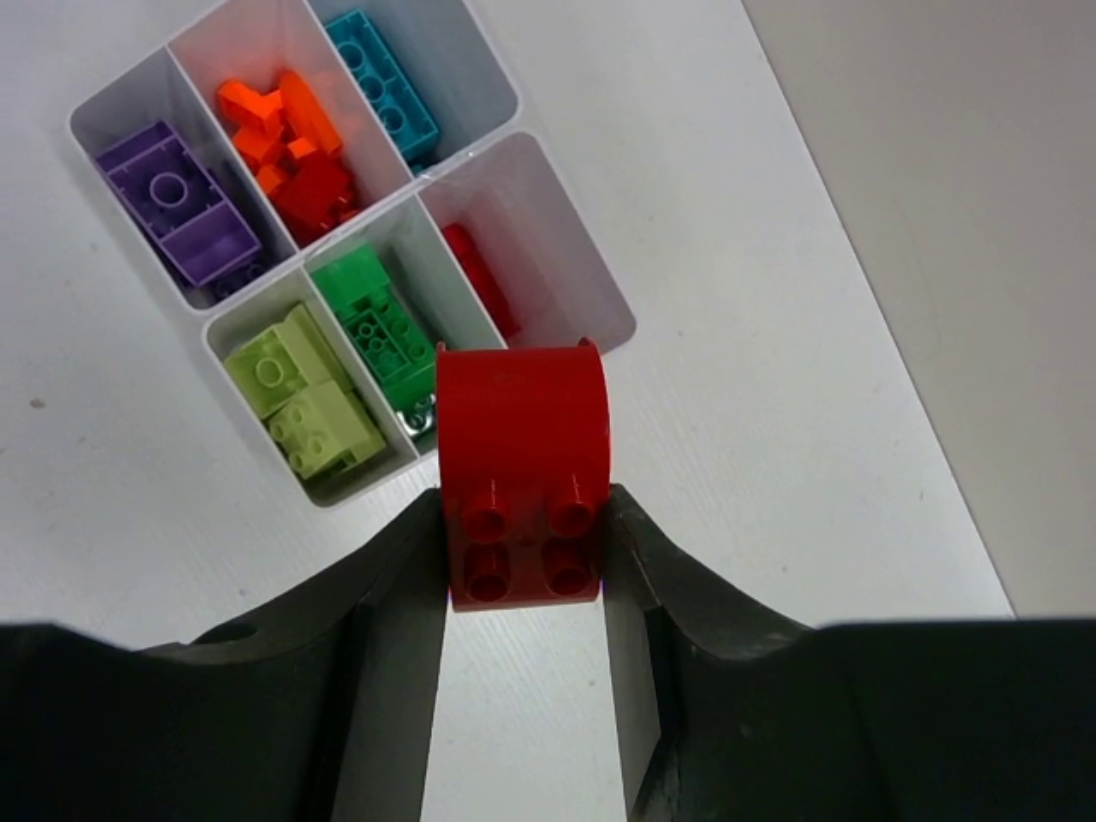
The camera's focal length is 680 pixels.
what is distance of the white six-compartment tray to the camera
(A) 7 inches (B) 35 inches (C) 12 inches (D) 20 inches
(C) 12 inches
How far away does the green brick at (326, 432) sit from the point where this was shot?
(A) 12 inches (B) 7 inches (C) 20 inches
(A) 12 inches
